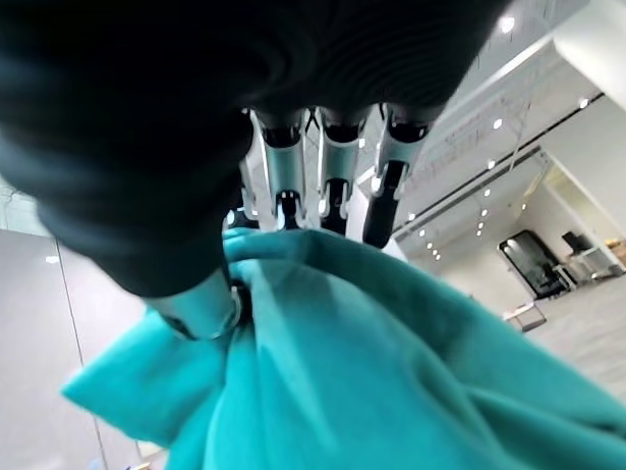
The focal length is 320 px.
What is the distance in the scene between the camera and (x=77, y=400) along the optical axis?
91mm

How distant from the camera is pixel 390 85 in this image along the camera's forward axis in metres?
0.080

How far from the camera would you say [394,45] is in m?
0.068

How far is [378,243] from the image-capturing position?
0.166 m

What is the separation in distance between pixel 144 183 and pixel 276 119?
6.8cm

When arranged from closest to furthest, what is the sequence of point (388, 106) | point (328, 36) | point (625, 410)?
1. point (328, 36)
2. point (625, 410)
3. point (388, 106)

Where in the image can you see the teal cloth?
(393, 378)

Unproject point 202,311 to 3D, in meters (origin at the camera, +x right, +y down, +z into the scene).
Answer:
(-0.027, 0.019, 0.077)

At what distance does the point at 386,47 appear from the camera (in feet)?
0.225

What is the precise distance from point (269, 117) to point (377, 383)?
0.282 ft

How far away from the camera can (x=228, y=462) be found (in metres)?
0.069

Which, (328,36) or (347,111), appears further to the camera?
(347,111)

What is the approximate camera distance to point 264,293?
90mm

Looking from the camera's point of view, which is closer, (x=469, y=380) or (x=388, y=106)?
(x=469, y=380)

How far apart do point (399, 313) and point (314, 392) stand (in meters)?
0.043

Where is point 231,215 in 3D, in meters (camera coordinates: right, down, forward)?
(-0.043, -0.010, 0.167)

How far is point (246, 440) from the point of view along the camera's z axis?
7.0cm

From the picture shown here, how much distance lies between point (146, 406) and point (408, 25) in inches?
4.51
